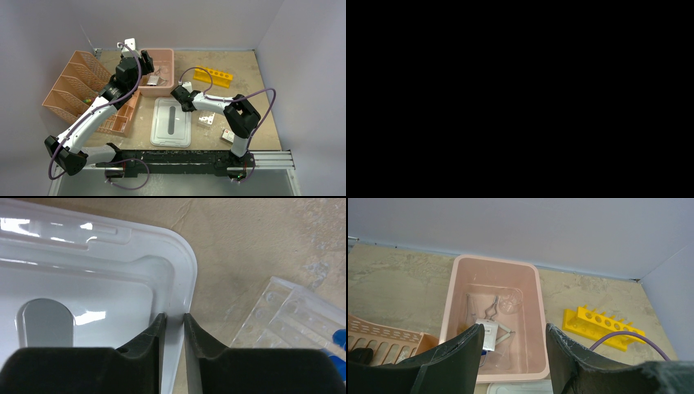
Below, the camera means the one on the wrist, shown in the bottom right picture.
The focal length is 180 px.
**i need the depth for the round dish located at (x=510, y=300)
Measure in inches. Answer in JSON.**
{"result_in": 21.8}

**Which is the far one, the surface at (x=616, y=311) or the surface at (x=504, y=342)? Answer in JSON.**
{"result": "surface at (x=616, y=311)"}

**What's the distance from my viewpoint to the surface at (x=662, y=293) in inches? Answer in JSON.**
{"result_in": 28.9}

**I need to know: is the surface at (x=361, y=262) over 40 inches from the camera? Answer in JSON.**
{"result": false}

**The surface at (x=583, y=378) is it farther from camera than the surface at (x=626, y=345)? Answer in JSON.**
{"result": false}

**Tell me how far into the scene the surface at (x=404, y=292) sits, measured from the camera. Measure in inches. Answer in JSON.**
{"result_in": 19.2}

